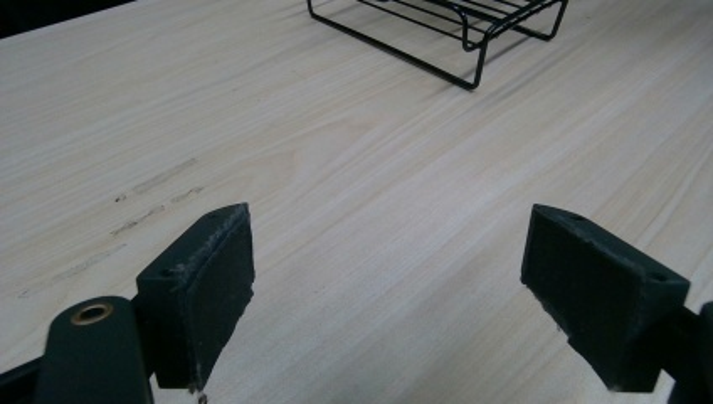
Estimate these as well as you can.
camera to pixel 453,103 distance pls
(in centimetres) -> 25.8
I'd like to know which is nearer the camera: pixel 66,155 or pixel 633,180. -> pixel 633,180
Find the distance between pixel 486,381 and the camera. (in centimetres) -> 14.3
